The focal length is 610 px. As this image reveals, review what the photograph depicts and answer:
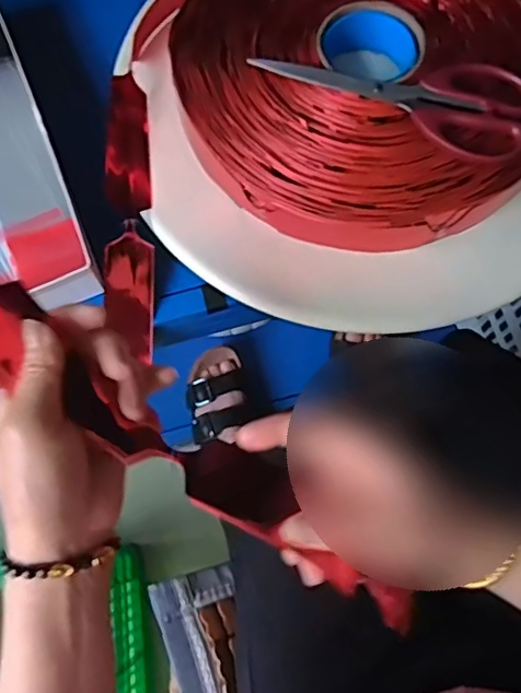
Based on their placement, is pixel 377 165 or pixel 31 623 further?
pixel 377 165

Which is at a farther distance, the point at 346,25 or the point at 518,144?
the point at 346,25

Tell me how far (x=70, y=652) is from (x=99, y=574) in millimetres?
36

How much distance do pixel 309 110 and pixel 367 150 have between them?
0.05m

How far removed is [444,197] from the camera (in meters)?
0.42

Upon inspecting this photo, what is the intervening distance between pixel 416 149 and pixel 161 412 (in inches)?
25.33

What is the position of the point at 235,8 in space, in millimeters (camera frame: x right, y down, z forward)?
(-20, -268, 477)

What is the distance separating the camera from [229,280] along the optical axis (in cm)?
45.6

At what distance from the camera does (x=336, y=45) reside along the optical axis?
50.7 cm

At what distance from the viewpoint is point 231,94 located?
1.493ft

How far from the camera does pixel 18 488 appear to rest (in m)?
0.27

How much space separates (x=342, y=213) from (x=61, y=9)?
13.92 inches

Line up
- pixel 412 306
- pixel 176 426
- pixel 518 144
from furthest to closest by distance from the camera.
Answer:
pixel 176 426 → pixel 412 306 → pixel 518 144

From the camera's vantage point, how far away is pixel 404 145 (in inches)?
17.33

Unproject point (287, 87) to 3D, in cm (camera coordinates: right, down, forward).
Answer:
(2.0, -19.5, 45.6)

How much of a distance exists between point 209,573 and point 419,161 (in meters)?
0.41

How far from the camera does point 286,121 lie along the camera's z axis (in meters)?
0.45

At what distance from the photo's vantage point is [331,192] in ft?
1.41

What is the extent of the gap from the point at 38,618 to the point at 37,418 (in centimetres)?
9.6

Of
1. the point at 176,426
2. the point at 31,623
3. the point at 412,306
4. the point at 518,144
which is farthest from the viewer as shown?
the point at 176,426

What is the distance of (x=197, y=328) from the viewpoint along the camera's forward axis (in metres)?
0.47

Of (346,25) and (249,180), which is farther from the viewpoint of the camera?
(346,25)

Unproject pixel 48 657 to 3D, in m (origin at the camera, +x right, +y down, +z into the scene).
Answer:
(-0.099, 0.145, 0.286)
